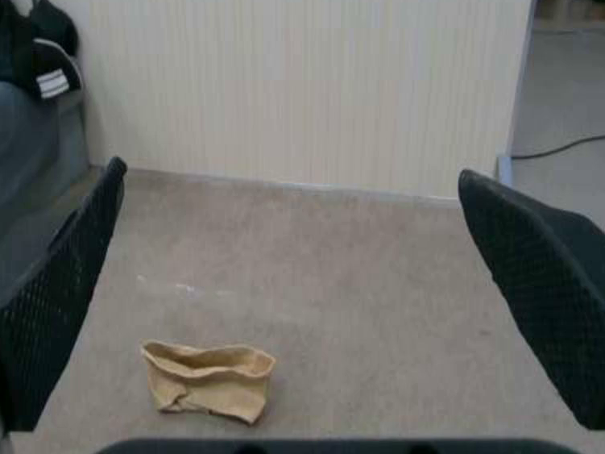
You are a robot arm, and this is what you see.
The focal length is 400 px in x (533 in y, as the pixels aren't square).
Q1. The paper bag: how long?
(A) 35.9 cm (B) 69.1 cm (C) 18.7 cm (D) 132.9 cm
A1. C

